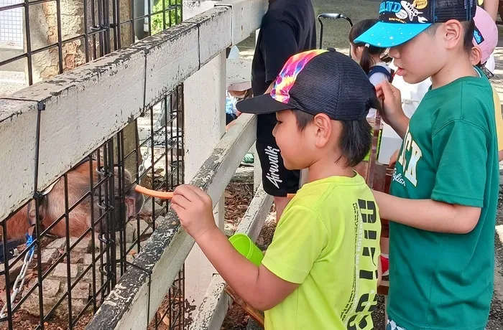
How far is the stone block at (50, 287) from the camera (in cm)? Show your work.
Endpoints: (50, 279), (50, 297)
Real size ≈ 10.7 cm
Size in pixels = 297 − 279 = 18 px
Focal length ≈ 630 px
Depth = focal length × real size ÷ size in pixels = 630 × 10.7 ÷ 18 = 374.5 cm
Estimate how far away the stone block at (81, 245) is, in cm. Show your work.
Endpoints: (71, 241), (91, 241)
Real size ≈ 12.6 cm
Size in pixels = 91 − 71 = 20 px
Depth = focal length × real size ÷ size in pixels = 630 × 12.6 ÷ 20 = 396.9 cm
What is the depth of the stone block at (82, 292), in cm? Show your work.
Endpoints: (71, 291), (89, 291)
Real size ≈ 10.5 cm
Size in pixels = 89 − 71 = 18 px
Depth = focal length × real size ÷ size in pixels = 630 × 10.5 ÷ 18 = 367.5 cm
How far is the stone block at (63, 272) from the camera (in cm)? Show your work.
Endpoints: (54, 270), (78, 272)
Real size ≈ 14.4 cm
Size in pixels = √((78 − 54)² + (272 − 270)²) = 24 px
Depth = focal length × real size ÷ size in pixels = 630 × 14.4 ÷ 24 = 378.0 cm
